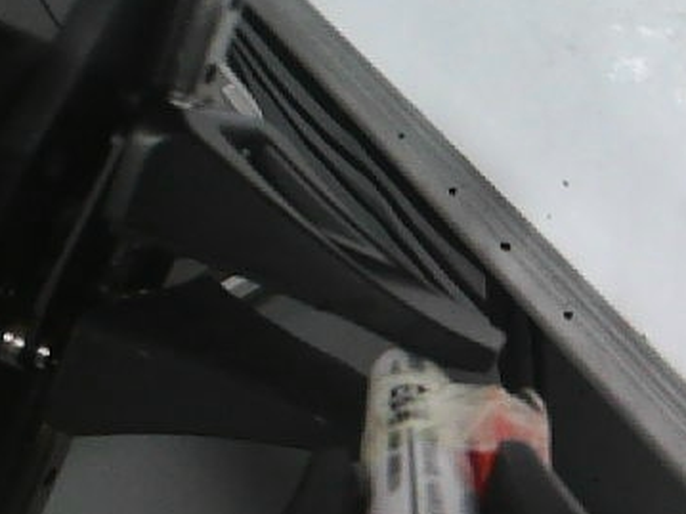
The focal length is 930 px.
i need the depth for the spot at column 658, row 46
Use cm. Roughly 25.2 centimeters.
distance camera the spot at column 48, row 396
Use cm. Roughly 18.2 centimeters.
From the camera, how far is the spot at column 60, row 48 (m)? Roughly 0.167 meters.
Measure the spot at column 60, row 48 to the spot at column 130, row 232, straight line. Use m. Roughly 0.034 meters.
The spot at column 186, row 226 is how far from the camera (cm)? Roughly 17.2 centimeters.
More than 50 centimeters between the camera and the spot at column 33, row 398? No.
